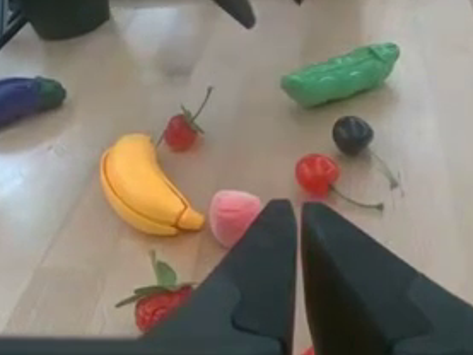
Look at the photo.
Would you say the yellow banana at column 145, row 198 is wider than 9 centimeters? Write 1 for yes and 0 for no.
0

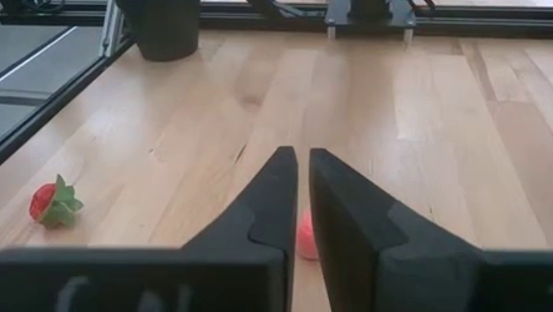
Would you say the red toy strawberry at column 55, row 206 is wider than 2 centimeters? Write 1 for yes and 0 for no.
1

